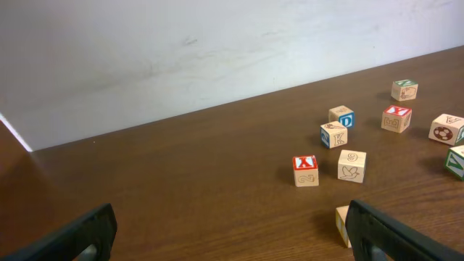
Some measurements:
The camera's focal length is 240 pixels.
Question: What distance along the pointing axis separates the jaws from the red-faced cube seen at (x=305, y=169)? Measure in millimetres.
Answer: 187

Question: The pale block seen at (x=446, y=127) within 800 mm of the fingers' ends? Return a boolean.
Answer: True

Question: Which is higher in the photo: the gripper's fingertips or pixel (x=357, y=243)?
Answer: The gripper's fingertips

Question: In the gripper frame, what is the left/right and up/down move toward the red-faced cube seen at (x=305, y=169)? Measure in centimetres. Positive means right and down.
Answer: [+10, +11]

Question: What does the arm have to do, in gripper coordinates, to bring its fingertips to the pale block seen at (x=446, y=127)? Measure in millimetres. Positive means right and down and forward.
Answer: [+298, +66, +223]

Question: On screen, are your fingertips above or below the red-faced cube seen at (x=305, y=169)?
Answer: Below

